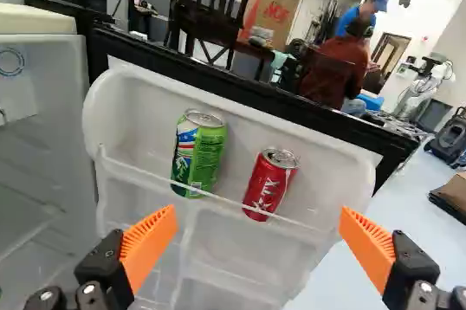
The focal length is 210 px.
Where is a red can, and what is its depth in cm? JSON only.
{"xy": [269, 184], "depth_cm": 26.8}
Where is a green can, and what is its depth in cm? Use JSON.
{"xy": [197, 152], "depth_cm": 25.4}
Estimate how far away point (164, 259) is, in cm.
38.0
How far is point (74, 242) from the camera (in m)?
0.49
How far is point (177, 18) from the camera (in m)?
1.85
